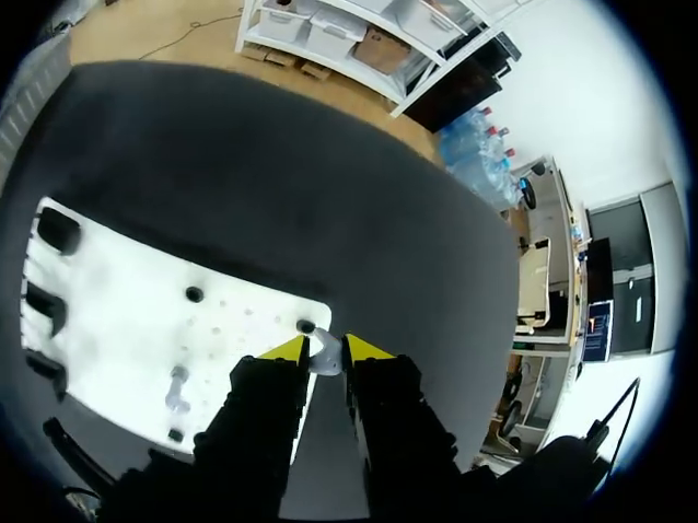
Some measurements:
Straight-line distance, the black peg at (306,325) to point (332,411): 3.4 inches.
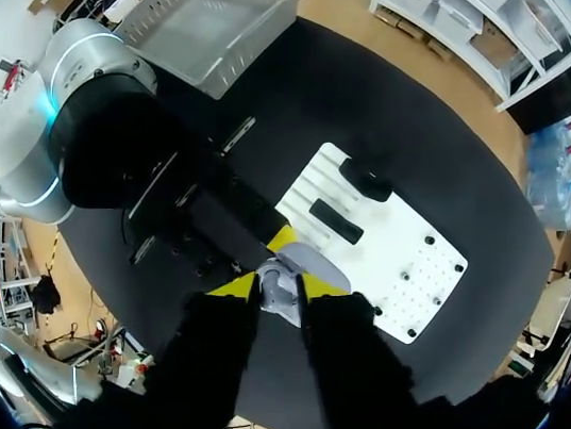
Straight-line distance, the case at (281,279) to point (155,248): 10.7 inches.
